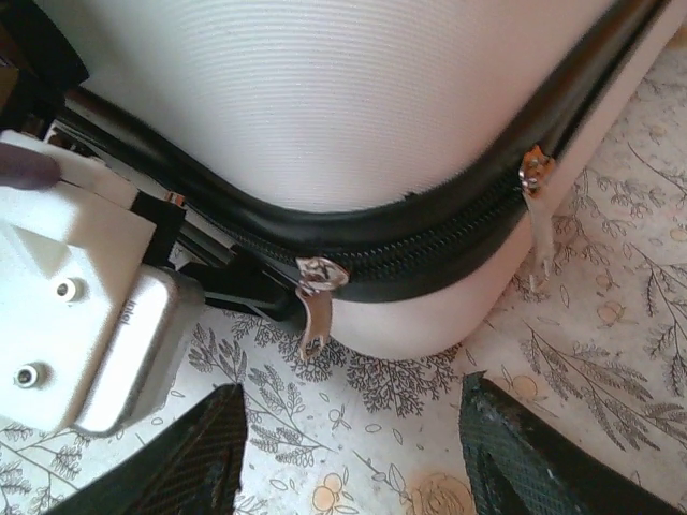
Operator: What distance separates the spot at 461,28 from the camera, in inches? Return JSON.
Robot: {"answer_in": 3}
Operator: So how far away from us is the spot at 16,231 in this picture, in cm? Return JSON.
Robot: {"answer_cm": 9}
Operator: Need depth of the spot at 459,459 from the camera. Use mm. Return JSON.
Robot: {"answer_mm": 187}
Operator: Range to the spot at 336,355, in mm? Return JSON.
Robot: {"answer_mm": 224}
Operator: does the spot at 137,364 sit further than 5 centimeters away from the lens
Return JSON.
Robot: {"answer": true}
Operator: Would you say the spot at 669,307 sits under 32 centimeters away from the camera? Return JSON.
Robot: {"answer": true}
